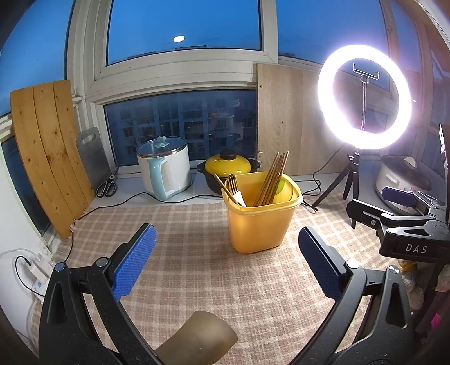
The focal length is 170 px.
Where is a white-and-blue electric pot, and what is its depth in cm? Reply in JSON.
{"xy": [164, 171], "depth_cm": 47.3}
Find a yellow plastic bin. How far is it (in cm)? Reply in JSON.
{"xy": [260, 222], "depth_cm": 28.9}
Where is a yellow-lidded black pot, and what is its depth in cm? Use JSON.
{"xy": [229, 168], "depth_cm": 50.0}
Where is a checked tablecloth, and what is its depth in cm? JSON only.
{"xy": [197, 253], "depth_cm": 35.0}
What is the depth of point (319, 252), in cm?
7.5
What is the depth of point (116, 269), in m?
0.060
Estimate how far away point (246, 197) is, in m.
0.386
